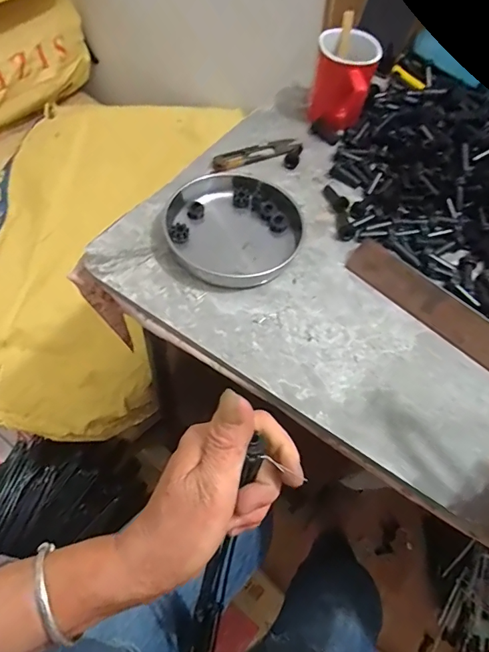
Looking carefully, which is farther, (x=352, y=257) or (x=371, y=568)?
(x=371, y=568)

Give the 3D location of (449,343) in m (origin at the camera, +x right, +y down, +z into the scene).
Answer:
(0.199, 0.017, 0.430)

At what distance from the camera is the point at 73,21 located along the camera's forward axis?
3.478 ft

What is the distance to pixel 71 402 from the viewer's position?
86.3 cm

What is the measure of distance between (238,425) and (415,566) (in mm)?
1027

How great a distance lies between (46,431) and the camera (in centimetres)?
86.1

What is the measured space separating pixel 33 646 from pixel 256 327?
0.913ft

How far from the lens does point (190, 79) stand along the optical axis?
1.666 m

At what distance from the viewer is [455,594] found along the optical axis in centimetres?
100.6

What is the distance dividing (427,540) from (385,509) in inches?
4.56

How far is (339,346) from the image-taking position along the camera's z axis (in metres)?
0.415

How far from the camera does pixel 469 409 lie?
39.0 centimetres

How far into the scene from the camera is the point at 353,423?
37.4 centimetres

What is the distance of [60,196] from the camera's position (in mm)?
954

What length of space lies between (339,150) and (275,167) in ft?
0.298

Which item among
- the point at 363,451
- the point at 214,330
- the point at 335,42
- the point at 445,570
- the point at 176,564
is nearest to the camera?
the point at 176,564

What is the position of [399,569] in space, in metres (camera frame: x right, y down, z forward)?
(0.363, 0.572, 1.041)

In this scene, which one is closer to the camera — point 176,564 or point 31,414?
point 176,564

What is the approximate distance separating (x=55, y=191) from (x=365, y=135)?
26.92 inches

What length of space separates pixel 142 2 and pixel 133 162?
752 millimetres

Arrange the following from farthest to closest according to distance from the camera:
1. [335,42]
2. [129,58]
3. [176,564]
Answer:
[129,58]
[335,42]
[176,564]

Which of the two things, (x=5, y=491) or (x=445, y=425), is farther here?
(x=5, y=491)

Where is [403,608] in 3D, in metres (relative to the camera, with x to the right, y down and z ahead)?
(0.361, 0.642, 1.007)
